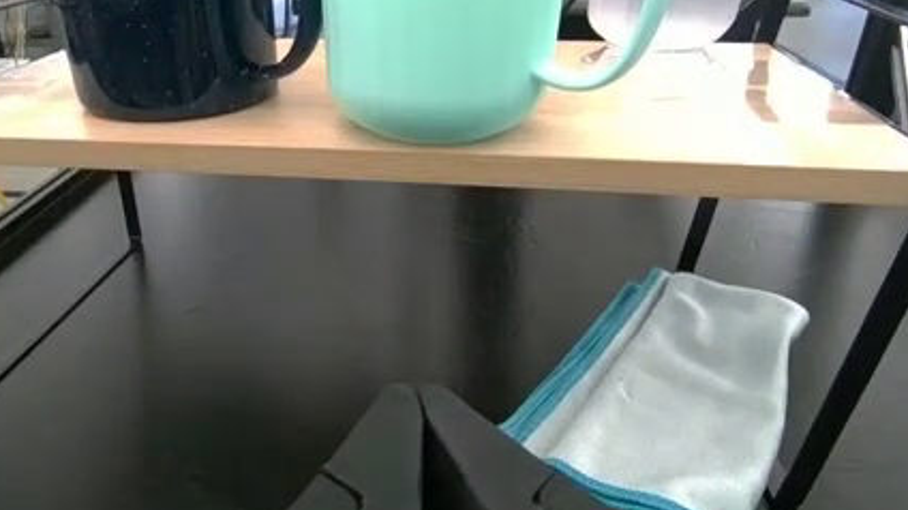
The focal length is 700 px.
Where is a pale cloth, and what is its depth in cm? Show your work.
Pixel: (671, 403)
Endpoints: (581, 338), (779, 446)
Span in the image = √((779 − 581)² + (446 − 338)²) = 226 px
True span ≈ 10.2 cm
Distance = focal length × true span ÷ span in the image = 700 × 10.2 ÷ 226 = 31.6 cm
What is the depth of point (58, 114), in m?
0.29
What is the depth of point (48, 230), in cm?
54.2
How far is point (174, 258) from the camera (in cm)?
49.1
